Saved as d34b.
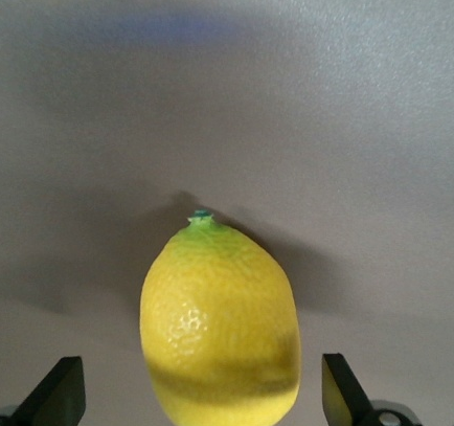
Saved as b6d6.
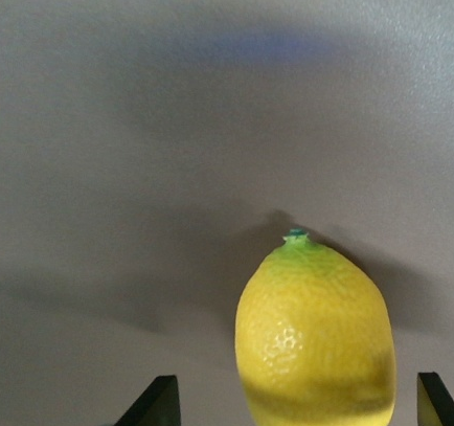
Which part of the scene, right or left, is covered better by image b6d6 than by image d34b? Left.
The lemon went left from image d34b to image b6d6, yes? No.
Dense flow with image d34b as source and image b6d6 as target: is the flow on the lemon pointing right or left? Right.
